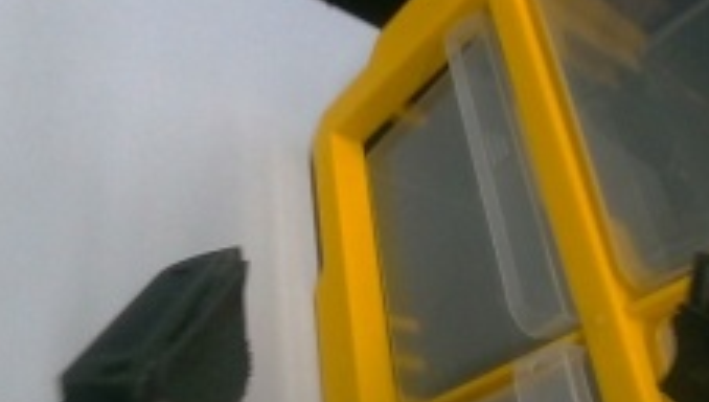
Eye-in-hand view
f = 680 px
> please estimate depth for pixel <421, 224>
Give it in millimeters. A rough figure will do.
I'd say 242 mm.
> What is the direct line distance between pixel <142, 362> and pixel <462, 337> in millimeters? A rough figure will do.
About 152 mm, straight-line.
> Does pixel <142, 362> lie beyond 40 mm of the camera?
Yes.
> Determine whether pixel <384, 102> or pixel <462, 337> is closer to the camera.
Pixel <462, 337>.
> Would you say pixel <619, 20> or pixel <111, 58> is farther from the camera?
Pixel <111, 58> is the farther one.
> I need to know if pixel <519, 293> is closer than 300 mm to the camera.
Yes.
